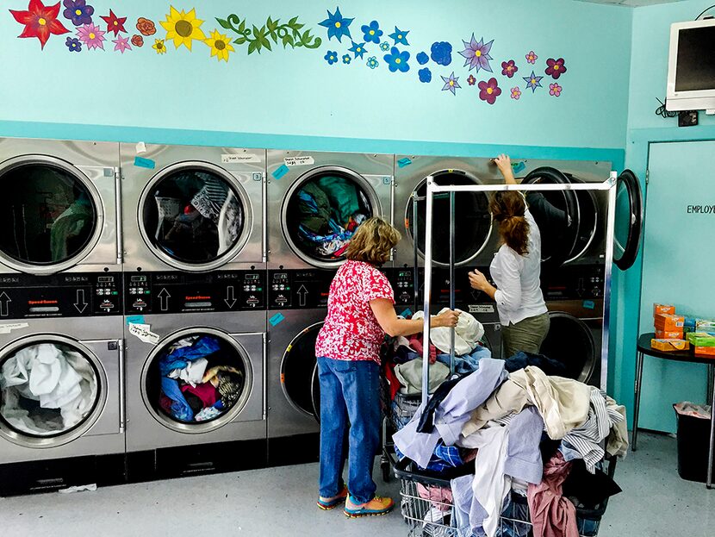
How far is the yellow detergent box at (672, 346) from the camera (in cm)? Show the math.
Edges: (650, 345), (689, 345)
Actual size: about 24.4 cm
Size in pixels = 689 - 650 = 39 px
Focal length: about 560 px
Distance = focal length * actual size / size in pixels = 560 * 24.4 / 39 = 350.4 cm
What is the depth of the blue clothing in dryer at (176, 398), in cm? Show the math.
Edges: (163, 376), (187, 422)
Actual size: about 29.5 cm
Size in pixels = sqrt((187 - 163)^2 + (422 - 376)^2) = 52 px
Distance = focal length * actual size / size in pixels = 560 * 29.5 / 52 = 317.7 cm
